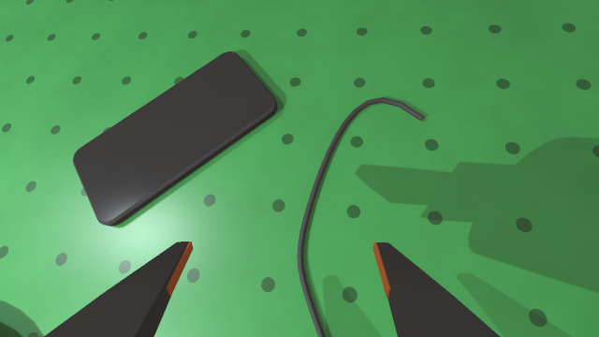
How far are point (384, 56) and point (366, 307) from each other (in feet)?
0.59

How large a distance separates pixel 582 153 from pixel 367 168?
0.437 feet

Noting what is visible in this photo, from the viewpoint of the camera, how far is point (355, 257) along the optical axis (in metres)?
0.18

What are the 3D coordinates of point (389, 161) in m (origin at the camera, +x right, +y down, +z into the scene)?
(0.061, -0.005, 0.199)

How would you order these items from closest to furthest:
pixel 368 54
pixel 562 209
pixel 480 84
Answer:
pixel 562 209 → pixel 480 84 → pixel 368 54

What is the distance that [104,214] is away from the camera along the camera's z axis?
0.671ft

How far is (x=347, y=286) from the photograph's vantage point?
0.18m

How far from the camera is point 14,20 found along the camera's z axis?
0.31 m

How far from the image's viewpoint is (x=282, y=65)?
24.0 cm

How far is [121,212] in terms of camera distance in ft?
0.67

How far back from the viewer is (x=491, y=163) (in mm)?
190

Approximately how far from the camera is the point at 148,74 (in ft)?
0.84

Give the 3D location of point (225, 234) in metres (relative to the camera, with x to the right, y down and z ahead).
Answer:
(-0.050, 0.044, 0.197)

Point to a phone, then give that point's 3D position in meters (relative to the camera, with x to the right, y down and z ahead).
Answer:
[171, 137], at (-0.096, -0.023, 0.220)

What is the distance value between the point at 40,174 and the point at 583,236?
1.235 feet

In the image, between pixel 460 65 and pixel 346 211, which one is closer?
pixel 346 211

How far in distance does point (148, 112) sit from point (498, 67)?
26.5 cm

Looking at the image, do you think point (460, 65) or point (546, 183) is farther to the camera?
point (460, 65)
